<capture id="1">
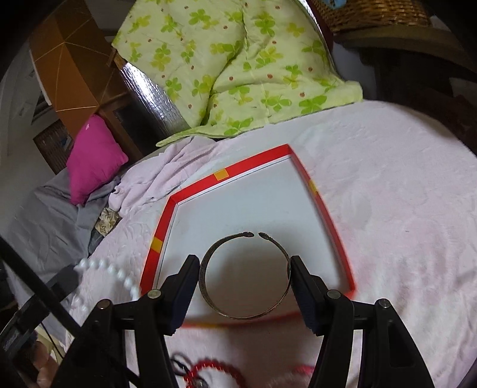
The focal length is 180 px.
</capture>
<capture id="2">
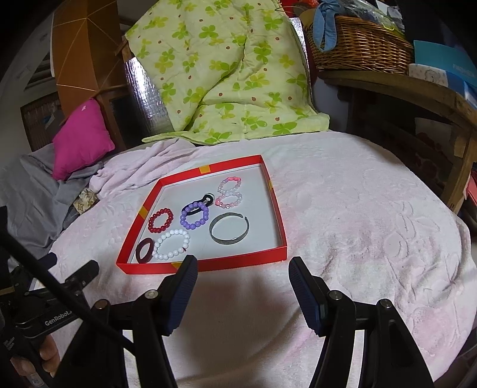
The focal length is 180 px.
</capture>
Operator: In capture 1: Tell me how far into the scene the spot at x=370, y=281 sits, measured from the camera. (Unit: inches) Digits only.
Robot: 5.3
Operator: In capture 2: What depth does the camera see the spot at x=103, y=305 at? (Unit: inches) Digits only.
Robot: 2.4
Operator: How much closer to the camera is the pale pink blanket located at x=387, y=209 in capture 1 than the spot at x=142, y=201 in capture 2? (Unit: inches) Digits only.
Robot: 9.9
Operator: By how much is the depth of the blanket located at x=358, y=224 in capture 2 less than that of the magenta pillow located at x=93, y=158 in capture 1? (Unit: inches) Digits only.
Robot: 13.6
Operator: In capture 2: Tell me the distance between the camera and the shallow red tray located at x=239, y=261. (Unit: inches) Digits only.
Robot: 8.8
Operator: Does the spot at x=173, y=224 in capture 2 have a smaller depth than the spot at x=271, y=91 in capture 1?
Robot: Yes
